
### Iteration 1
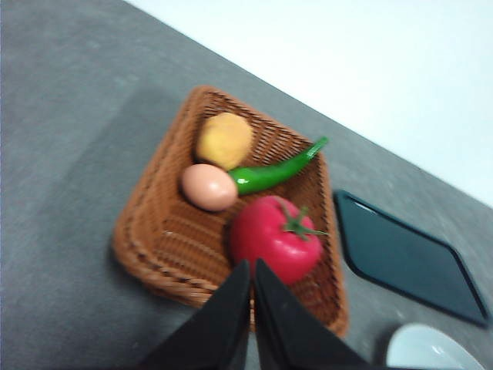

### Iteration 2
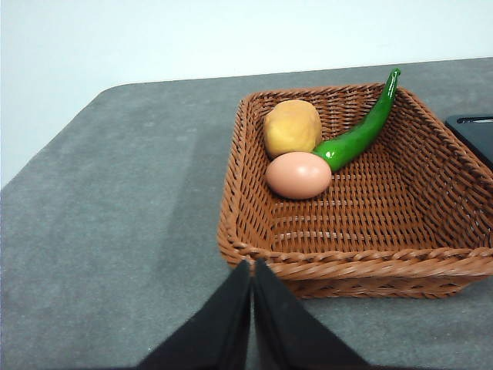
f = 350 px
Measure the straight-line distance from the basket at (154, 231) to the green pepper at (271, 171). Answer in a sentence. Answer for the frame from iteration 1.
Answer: Taking depth into account, the basket at (154, 231) and the green pepper at (271, 171) are 17.0 centimeters apart.
